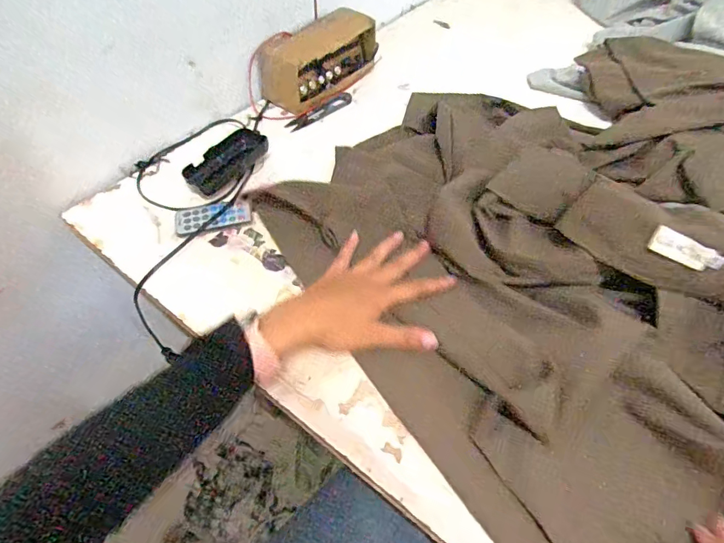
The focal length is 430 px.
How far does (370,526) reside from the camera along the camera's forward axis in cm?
46.0

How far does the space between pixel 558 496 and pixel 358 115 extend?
52.3 centimetres

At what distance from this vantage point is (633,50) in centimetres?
61.3

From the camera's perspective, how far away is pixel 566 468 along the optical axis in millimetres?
335

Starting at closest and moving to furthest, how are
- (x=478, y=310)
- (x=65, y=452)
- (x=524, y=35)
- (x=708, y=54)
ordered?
(x=65, y=452) < (x=478, y=310) < (x=708, y=54) < (x=524, y=35)

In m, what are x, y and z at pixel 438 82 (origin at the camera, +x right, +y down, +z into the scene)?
(0.119, -0.292, 0.671)

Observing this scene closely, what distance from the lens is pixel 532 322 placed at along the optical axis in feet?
1.26

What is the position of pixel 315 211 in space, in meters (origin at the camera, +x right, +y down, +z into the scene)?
(-0.050, -0.065, 0.467)

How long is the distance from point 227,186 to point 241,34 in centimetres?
20.6

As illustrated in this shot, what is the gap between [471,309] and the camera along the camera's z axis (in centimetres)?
40.8

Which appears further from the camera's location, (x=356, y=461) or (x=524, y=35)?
(x=524, y=35)

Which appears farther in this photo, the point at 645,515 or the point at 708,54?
the point at 708,54

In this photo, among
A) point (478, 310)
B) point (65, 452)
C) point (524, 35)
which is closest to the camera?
point (65, 452)

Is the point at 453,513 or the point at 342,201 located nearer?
the point at 453,513

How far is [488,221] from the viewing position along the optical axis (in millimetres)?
436

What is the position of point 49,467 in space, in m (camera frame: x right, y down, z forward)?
(-0.201, 0.126, 0.279)

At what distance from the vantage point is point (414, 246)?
0.46m

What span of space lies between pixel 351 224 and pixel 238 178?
0.536 feet

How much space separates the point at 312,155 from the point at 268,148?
0.190 feet

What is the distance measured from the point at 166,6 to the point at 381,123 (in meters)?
0.30

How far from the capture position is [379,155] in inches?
20.17

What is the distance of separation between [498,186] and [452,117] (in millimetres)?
120

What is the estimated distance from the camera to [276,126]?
59.5 cm
